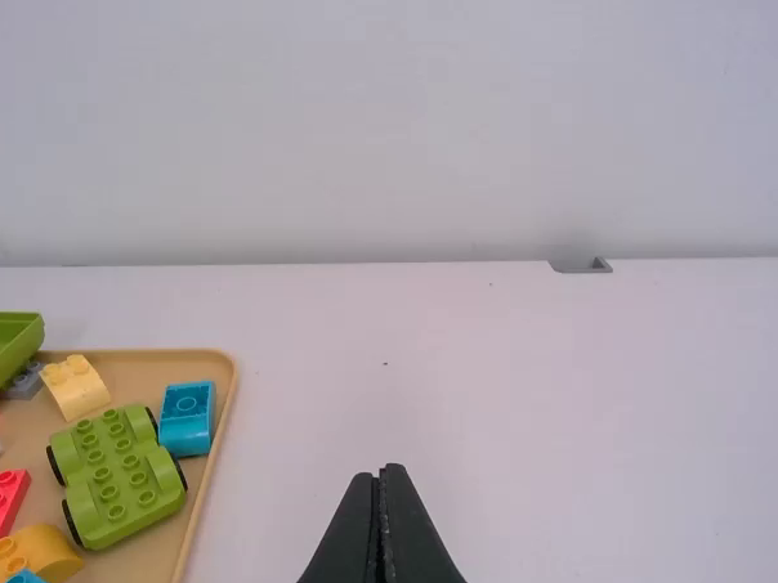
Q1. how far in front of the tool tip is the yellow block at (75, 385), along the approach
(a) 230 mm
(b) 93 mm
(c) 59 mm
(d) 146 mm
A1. (a)

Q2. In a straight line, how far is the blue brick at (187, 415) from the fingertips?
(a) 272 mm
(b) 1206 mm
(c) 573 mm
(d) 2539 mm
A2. (a)

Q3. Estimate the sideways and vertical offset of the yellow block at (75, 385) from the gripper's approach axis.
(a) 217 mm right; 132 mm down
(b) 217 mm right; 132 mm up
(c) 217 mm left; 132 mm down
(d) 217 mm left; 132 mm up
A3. (c)

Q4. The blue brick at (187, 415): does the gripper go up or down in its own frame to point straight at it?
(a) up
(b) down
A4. (b)

